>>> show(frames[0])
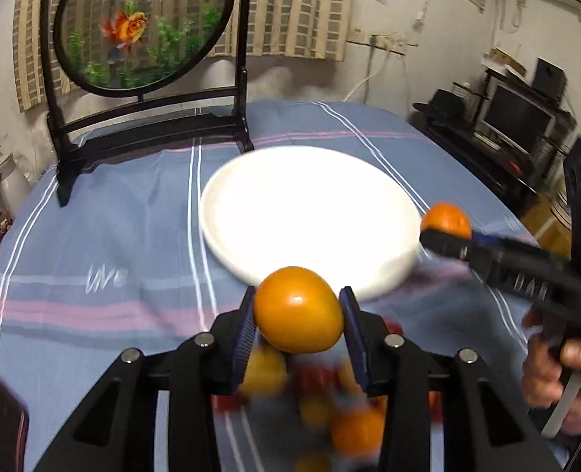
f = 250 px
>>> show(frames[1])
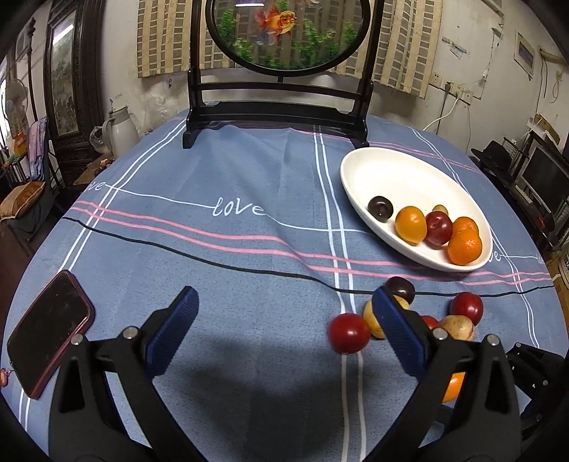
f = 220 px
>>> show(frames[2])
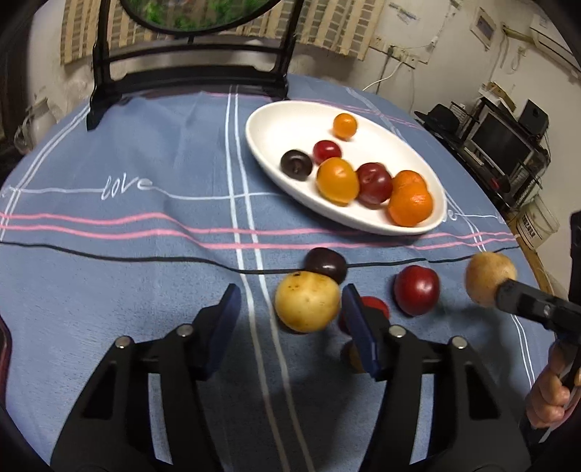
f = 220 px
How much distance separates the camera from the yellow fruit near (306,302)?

0.116 m.

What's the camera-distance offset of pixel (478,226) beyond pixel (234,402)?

0.164 m.

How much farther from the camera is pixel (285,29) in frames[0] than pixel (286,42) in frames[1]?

0.435 m.

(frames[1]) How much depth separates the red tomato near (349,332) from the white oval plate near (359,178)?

0.162 m.

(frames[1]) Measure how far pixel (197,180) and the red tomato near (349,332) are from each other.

0.259 m.

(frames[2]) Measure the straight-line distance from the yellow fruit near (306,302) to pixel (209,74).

0.394 m.

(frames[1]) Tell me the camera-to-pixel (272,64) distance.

0.330 m.

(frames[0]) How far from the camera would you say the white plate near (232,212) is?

0.292 m.

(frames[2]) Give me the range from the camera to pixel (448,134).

0.917 m.

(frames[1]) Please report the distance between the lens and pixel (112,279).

0.163 m.

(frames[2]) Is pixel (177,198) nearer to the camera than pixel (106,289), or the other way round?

Pixel (106,289).

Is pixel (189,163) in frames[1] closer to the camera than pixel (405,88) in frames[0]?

Yes.

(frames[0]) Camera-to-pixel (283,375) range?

0.163 m.

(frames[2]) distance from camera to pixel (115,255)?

0.127 m.

